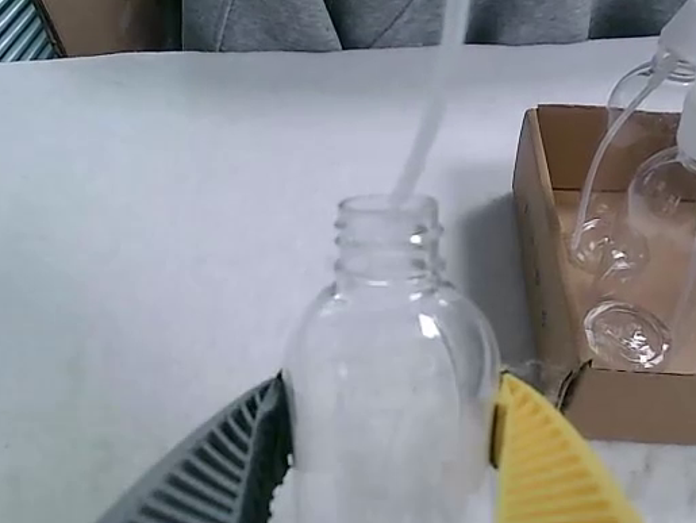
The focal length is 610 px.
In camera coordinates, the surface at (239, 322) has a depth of 28 centimetres.
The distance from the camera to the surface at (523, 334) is 27 centimetres.
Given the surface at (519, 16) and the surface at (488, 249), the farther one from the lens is the surface at (519, 16).
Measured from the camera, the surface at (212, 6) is 44 centimetres away.
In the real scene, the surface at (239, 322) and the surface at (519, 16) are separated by 30 centimetres, point to point.
